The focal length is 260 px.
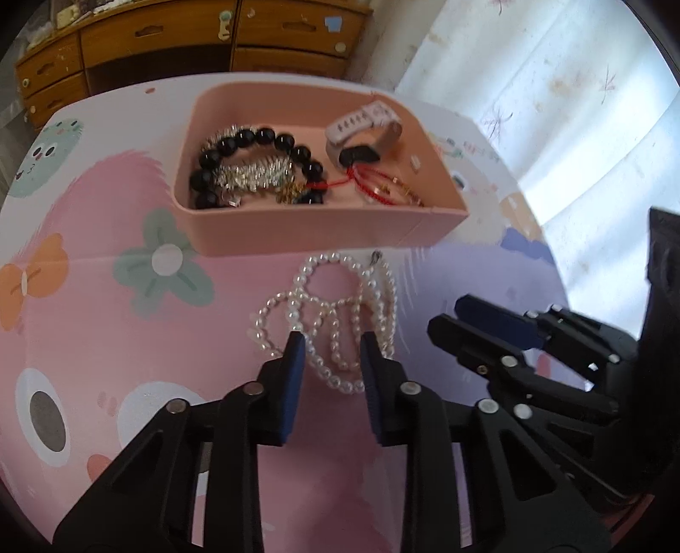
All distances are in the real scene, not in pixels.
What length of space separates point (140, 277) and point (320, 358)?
0.119 meters

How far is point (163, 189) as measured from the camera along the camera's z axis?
153mm

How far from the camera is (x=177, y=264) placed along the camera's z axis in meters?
0.138

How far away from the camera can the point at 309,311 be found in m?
0.150

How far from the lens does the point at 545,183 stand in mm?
273

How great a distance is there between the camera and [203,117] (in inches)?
5.74

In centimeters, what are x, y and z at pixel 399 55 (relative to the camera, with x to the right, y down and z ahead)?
(14.3, -46.2, 41.8)

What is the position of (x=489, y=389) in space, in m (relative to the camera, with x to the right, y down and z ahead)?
(0.069, 0.053, 0.091)

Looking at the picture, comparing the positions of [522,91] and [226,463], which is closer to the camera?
[226,463]

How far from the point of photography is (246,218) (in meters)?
0.117

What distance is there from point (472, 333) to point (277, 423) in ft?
0.310

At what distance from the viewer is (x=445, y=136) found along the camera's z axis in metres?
0.296

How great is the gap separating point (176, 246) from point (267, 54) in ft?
2.307

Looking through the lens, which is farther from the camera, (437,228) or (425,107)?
(425,107)

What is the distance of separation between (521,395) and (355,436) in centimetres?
9.4

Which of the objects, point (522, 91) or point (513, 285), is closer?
point (513, 285)

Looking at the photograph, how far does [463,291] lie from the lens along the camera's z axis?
19.3 cm

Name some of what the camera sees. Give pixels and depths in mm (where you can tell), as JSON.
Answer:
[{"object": "pink tray", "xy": [322, 232], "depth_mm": 146}, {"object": "pale curtain", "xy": [552, 106]}, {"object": "white pearl necklace", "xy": [335, 306]}, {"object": "red string bracelet", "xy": [374, 187]}, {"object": "black bead bracelet", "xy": [254, 141]}, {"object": "white watch", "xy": [365, 123], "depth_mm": 159}]
